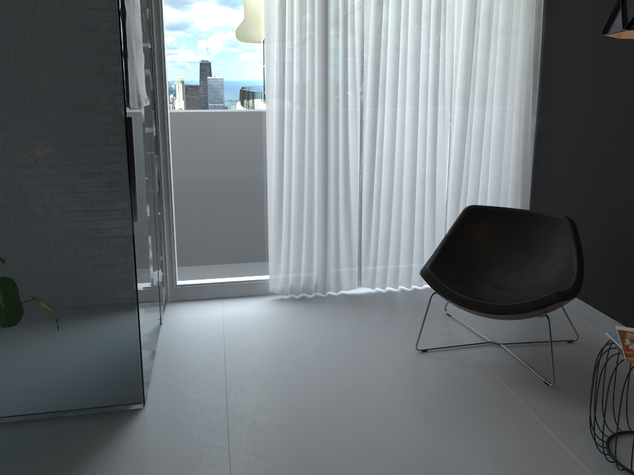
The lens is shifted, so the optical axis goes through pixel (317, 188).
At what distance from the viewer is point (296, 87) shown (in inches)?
135

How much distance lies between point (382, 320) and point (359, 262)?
0.51 meters

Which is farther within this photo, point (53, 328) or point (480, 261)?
point (480, 261)

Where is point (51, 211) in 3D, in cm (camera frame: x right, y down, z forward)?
(-106, 9, 218)

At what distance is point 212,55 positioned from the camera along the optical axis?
3388 millimetres

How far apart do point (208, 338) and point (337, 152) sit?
1.38 m

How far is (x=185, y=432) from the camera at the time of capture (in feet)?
7.35

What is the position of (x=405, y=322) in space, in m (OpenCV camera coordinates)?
(0.53, 0.80, 3.26)

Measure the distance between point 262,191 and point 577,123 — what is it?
6.57 feet

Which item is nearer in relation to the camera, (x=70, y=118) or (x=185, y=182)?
(x=70, y=118)

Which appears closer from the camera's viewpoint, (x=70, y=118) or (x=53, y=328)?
(x=70, y=118)

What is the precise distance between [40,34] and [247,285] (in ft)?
6.86

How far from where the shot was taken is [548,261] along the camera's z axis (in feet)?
9.78

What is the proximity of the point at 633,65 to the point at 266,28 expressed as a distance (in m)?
2.03

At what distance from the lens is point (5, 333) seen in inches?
88.3

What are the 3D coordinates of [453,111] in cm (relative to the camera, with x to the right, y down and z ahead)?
(90, -51, 361)

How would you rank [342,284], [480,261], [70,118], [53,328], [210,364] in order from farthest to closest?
[342,284], [480,261], [210,364], [53,328], [70,118]

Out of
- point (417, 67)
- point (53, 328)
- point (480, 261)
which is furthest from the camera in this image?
point (417, 67)

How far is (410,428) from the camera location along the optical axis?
2261 millimetres

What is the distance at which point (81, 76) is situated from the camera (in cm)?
211

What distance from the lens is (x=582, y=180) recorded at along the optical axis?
3293 mm

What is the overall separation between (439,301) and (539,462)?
5.08 ft

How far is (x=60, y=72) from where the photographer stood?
6.87 feet
